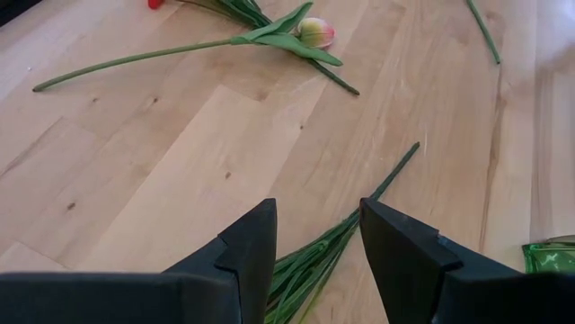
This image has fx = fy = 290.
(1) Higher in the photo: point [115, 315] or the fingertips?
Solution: The fingertips
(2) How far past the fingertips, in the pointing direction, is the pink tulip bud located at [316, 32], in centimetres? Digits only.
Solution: 23.8
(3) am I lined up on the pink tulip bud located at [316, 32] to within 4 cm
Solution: No
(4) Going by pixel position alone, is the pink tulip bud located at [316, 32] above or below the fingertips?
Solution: Above
